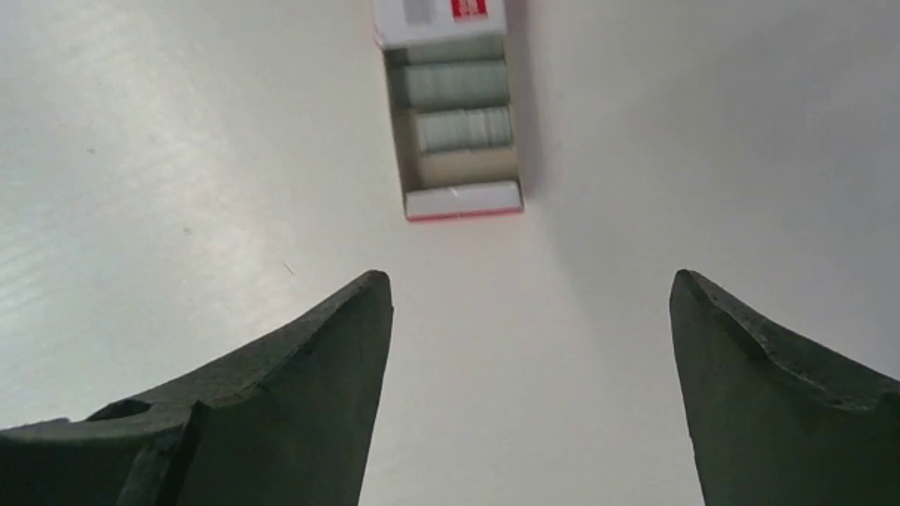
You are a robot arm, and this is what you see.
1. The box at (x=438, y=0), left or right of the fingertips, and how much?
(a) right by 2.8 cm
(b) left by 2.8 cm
b
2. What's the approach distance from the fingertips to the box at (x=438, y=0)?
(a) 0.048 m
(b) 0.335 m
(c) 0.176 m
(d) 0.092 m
d
